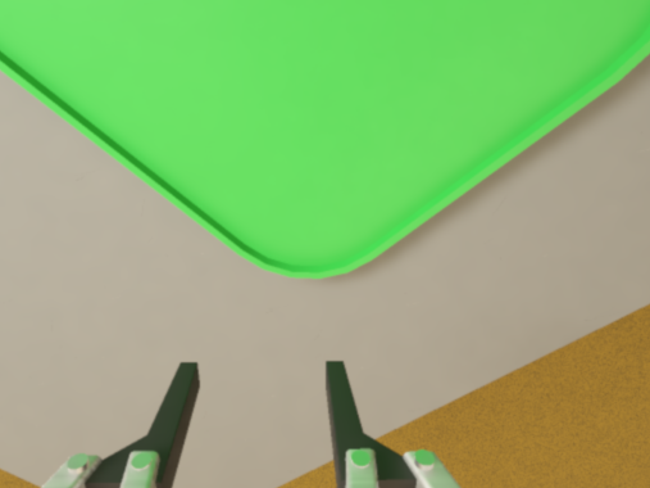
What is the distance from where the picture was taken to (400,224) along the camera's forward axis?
26.2 cm

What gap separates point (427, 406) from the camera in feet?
1.190

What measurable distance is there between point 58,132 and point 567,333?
35.0cm

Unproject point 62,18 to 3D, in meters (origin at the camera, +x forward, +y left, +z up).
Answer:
(0.206, 0.131, 0.112)

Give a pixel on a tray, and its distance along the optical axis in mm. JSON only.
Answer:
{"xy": [309, 59], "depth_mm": 213}

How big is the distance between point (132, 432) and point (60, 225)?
0.239 m

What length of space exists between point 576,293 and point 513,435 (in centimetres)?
149.4

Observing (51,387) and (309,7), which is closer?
(309,7)

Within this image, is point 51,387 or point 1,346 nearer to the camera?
point 1,346

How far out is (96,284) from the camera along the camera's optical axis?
308mm

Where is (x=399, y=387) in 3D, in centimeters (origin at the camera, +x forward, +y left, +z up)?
(35.1, -5.9, -11.4)

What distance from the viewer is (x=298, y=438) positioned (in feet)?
1.316

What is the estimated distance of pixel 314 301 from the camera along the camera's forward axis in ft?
1.002

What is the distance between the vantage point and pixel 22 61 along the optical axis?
8.58 inches

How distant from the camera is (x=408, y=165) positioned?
0.793ft

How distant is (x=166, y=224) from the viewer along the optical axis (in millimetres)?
275

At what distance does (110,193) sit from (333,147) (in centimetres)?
14.4

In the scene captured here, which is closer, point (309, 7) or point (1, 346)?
point (309, 7)
